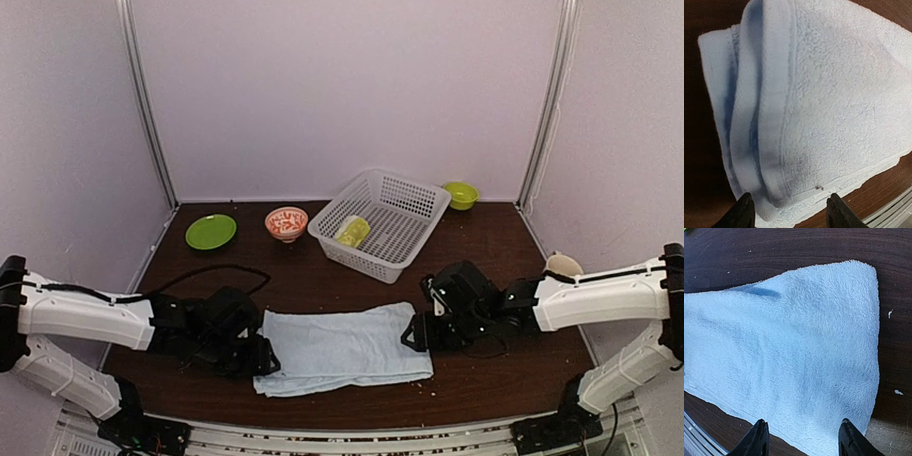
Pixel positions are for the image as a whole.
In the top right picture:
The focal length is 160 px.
Seen from the wrist camera, the blue towel at pixel (x=822, y=95) is offset from the fingertips by 2.1 centimetres to the right.
In the gripper frame, the vertical correction needed to align with the blue towel at pixel (x=822, y=95) is 5.8 centimetres up.
